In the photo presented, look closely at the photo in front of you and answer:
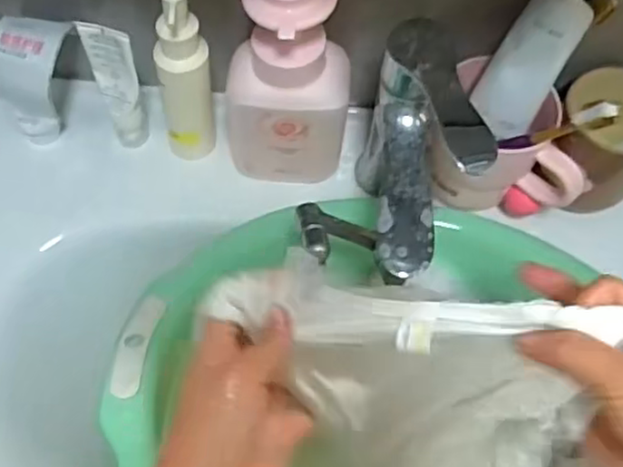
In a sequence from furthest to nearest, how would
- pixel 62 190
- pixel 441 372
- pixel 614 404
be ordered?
pixel 62 190 → pixel 441 372 → pixel 614 404

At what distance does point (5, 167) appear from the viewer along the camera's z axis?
566 millimetres

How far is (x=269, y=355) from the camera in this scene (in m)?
0.35

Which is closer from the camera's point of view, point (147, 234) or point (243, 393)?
point (243, 393)

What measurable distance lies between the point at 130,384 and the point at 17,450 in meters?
0.16

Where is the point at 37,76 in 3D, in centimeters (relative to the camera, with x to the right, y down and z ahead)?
(-22.0, -12.6, 52.0)

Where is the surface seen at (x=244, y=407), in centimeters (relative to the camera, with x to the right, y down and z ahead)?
(-3.3, 8.2, 32.8)

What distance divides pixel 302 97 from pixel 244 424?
0.25 m

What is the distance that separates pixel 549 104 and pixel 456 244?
0.419 feet

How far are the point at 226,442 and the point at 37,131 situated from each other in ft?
1.26

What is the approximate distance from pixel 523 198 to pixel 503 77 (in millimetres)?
104

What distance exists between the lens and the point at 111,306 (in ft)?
1.82

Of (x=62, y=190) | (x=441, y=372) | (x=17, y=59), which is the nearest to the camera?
(x=441, y=372)

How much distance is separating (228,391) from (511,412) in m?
0.15

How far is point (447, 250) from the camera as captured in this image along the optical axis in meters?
0.57

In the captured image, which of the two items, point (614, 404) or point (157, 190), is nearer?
point (614, 404)

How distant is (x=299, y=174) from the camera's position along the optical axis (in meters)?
0.57

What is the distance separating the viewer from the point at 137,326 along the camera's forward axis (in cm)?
45.4

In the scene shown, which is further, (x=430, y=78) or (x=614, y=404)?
(x=430, y=78)

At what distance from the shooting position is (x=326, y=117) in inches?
20.10

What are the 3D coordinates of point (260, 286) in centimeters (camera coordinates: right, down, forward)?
(-2.8, 2.8, 37.5)

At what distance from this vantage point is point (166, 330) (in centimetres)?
44.7

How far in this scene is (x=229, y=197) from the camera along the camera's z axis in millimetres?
587
